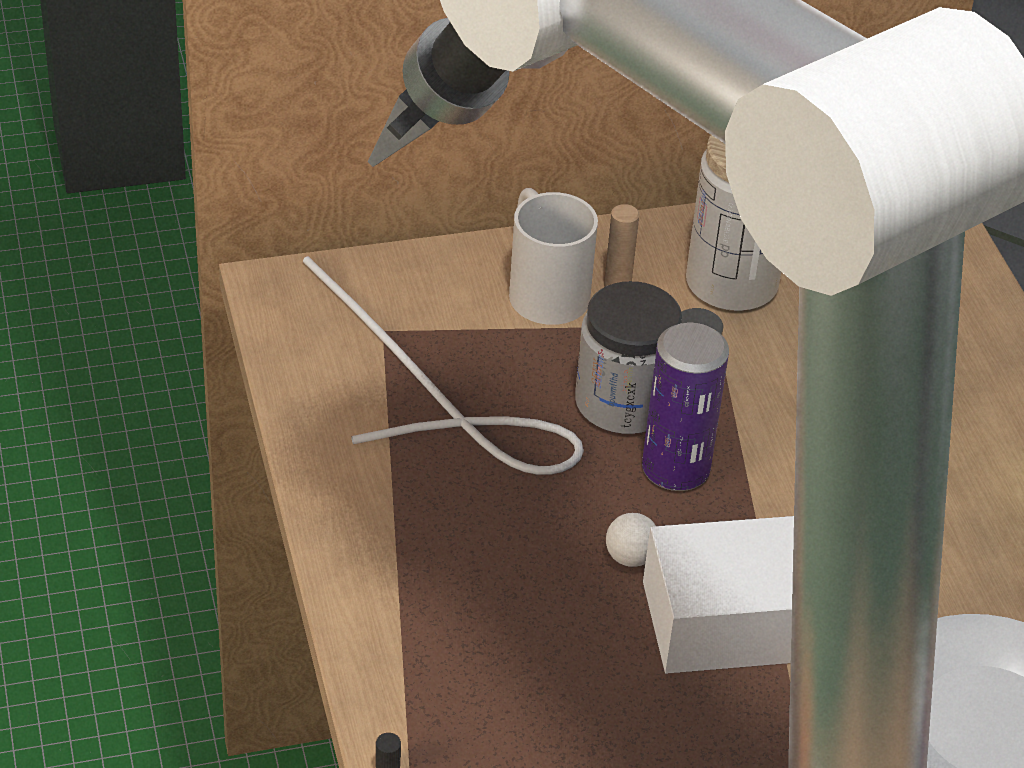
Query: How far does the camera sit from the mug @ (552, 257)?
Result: The mug @ (552, 257) lies at roughly 1.88 metres from the camera.
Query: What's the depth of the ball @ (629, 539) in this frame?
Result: The depth at the ball @ (629, 539) is 1.72 metres.
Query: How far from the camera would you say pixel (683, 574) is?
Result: Along the camera's viewing axis, pixel (683, 574) is 1.66 metres out.
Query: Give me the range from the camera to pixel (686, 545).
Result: Looking through the camera, pixel (686, 545) is about 1.68 metres away.
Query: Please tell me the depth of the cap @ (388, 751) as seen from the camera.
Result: The z-distance from the camera to the cap @ (388, 751) is 1.58 metres.
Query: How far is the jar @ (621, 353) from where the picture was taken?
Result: The depth at the jar @ (621, 353) is 1.78 metres.
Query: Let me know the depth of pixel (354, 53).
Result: From where the picture was taken, pixel (354, 53) is about 1.91 metres away.
